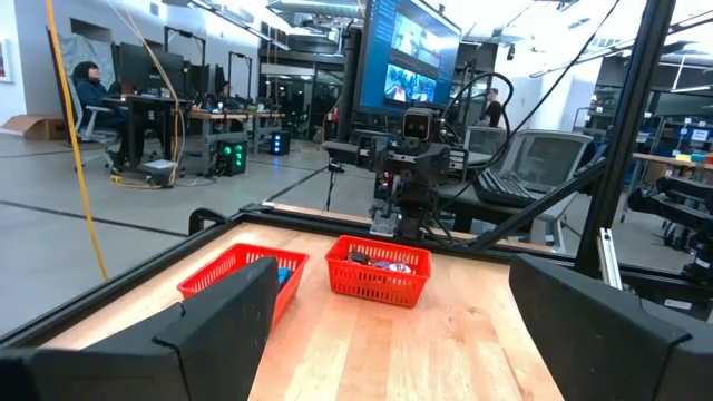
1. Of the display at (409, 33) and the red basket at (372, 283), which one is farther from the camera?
The display.
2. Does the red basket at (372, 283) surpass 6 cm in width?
Yes.
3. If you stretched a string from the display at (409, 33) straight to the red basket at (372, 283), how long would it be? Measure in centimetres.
99.5 cm.
